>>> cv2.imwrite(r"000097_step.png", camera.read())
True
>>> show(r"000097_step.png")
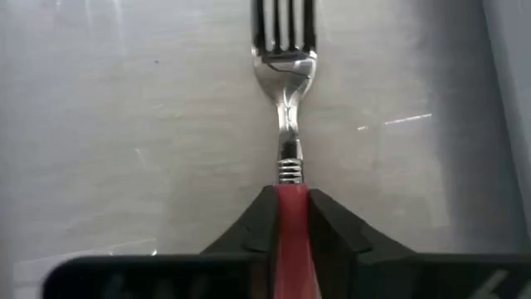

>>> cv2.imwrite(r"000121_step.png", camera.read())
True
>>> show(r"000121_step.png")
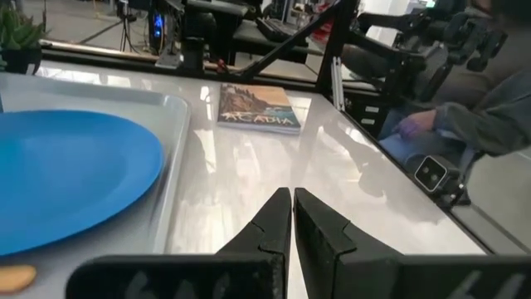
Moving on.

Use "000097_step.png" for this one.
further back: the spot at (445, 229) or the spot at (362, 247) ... The spot at (445, 229).
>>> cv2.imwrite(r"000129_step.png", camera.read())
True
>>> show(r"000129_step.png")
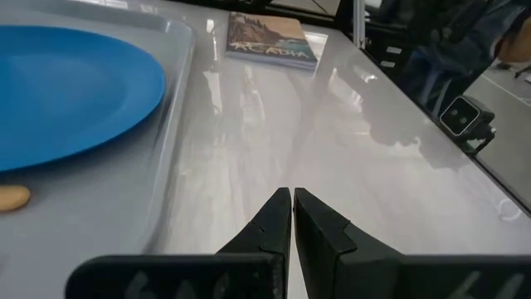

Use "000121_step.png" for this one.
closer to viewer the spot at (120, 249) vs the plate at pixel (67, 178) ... The spot at (120, 249).
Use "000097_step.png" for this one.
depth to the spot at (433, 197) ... 13.0cm.
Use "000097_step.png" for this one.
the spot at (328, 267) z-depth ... 7.6cm.
